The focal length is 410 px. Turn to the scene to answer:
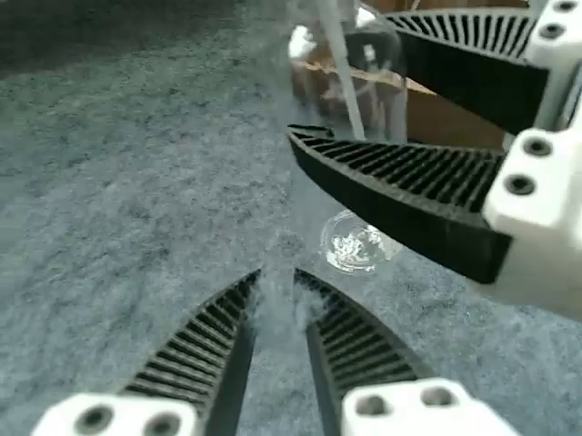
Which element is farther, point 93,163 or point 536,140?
point 93,163

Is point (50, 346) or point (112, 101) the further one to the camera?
point (112, 101)

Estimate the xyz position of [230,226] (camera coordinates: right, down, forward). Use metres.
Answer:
(-0.037, 0.006, 0.250)

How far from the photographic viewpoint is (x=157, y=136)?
293mm

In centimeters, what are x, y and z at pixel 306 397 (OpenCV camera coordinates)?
(0.7, 8.6, 19.7)

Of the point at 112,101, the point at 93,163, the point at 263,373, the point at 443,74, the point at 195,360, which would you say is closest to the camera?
the point at 195,360

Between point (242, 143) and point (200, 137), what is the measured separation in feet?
0.099

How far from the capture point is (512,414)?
195 millimetres

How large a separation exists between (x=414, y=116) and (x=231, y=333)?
0.218 meters

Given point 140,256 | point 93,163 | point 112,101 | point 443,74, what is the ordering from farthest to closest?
point 112,101, point 93,163, point 140,256, point 443,74

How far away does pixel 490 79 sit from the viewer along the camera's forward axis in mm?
120

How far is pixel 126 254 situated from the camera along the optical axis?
237mm

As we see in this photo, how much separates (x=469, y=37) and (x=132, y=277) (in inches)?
7.74

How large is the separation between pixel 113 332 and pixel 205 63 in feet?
0.757

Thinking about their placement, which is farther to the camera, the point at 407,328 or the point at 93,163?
the point at 93,163

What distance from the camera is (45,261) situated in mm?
233

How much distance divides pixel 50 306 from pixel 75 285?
1.6cm

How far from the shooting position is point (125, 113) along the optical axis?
0.305 meters

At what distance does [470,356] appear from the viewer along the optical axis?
0.210 metres

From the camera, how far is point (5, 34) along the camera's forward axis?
0.365m

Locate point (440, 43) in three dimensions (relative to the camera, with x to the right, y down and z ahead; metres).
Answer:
(0.045, -0.053, 0.125)

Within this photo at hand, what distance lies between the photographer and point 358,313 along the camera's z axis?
0.331 ft

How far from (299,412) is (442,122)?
19.3 cm
